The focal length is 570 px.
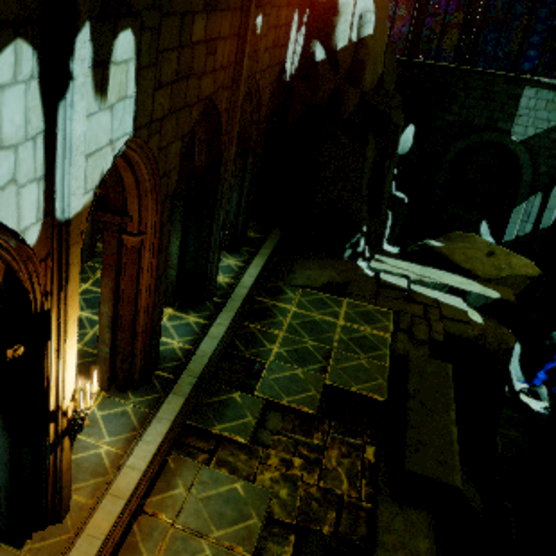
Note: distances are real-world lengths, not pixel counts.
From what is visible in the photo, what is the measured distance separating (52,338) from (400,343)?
8.94 metres

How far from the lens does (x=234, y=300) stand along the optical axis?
12.8m

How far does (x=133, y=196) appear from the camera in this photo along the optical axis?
810 centimetres

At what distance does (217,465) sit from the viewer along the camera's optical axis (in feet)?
30.9

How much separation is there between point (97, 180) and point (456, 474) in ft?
23.8

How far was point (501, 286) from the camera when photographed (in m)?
16.7

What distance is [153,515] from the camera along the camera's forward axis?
327 inches

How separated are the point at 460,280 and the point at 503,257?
240 centimetres

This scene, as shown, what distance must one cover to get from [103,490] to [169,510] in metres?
0.96

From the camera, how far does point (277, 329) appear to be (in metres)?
13.0

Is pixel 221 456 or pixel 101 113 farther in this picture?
pixel 221 456

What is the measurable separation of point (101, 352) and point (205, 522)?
3.02 m

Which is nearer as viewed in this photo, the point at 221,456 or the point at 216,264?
the point at 221,456

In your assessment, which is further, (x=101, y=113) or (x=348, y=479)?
(x=348, y=479)

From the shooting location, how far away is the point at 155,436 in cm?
903

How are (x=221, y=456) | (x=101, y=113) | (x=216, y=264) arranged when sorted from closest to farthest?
1. (x=101, y=113)
2. (x=221, y=456)
3. (x=216, y=264)

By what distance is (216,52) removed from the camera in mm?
9096

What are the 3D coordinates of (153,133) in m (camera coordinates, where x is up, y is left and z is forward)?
(1.98, 1.71, 7.45)

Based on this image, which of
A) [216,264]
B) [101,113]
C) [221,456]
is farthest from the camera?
[216,264]

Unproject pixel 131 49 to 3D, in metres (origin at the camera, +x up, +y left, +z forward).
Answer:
(2.64, 1.69, 6.15)

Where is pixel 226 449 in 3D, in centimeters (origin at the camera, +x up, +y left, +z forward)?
(-268, 90, 975)

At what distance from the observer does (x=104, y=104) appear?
19.3 feet

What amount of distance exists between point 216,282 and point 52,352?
21.8 feet
